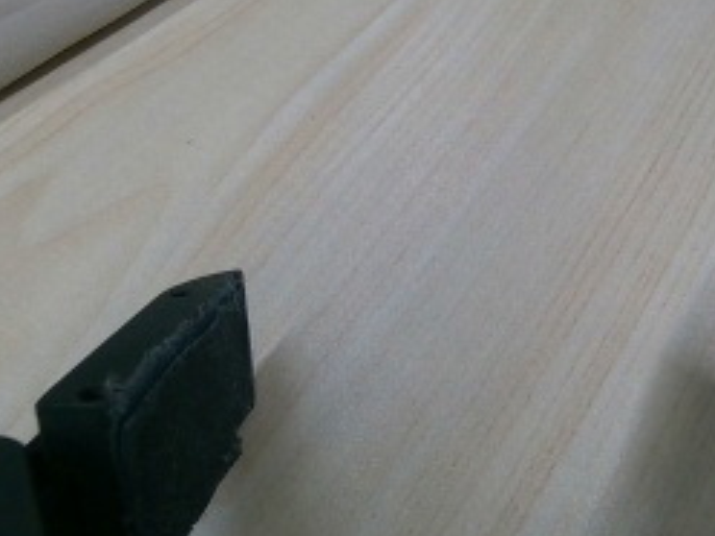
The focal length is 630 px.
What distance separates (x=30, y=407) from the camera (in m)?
0.113

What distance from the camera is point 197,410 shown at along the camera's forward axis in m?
0.079

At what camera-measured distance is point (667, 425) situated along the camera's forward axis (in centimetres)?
9.7

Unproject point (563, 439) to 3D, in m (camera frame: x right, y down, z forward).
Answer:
(0.034, 0.028, 0.099)

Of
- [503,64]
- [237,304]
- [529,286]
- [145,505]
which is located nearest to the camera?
[145,505]

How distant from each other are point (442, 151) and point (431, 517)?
2.78 inches

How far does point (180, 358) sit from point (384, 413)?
41 millimetres

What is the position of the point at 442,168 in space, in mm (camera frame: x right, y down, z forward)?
(18, -20, 126)

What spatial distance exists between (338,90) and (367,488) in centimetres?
8.4

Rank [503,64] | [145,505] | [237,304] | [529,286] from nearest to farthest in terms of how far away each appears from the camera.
[145,505], [237,304], [529,286], [503,64]

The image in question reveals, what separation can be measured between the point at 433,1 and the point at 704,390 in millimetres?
107

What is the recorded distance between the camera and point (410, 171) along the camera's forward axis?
0.416ft

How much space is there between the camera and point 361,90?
0.138 meters

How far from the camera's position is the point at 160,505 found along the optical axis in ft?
0.232

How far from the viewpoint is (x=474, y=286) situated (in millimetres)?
113

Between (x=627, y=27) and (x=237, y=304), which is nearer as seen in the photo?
(x=237, y=304)

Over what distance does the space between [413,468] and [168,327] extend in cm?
4.6

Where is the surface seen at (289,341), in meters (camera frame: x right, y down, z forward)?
(-0.011, 0.013, 0.113)

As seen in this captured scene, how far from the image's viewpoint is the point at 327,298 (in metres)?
0.116

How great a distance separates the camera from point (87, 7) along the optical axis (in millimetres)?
159

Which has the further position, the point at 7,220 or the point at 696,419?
the point at 7,220

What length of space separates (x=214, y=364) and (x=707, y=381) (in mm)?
80
